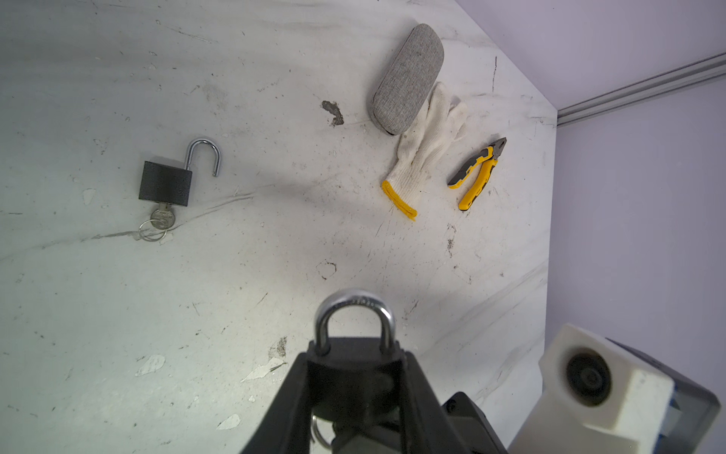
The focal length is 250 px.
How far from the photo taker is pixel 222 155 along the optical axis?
235 millimetres

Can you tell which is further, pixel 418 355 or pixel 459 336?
pixel 459 336

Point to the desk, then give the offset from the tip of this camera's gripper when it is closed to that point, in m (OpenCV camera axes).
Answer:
(235, 294), offset (-0.111, 0.010, 0.142)

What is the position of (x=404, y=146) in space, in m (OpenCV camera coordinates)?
(0.065, -0.097, 0.344)

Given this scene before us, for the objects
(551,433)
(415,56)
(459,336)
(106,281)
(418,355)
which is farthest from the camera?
(459,336)

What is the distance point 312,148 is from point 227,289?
159 millimetres

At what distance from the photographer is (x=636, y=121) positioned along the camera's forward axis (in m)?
0.55

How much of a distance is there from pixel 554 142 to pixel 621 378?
0.68 metres

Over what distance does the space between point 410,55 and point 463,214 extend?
0.772 feet

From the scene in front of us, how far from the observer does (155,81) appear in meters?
0.21

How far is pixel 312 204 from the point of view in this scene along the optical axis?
0.28 m

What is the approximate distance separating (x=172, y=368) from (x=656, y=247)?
31.20 inches

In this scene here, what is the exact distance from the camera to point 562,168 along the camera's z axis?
636 millimetres

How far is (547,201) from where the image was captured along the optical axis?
587mm

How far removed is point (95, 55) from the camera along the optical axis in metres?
0.19

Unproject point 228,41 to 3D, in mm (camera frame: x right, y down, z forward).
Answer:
(-120, -160, 241)

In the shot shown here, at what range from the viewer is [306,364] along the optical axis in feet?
0.28

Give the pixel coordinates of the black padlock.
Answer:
(356, 303)

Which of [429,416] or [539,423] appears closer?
[429,416]
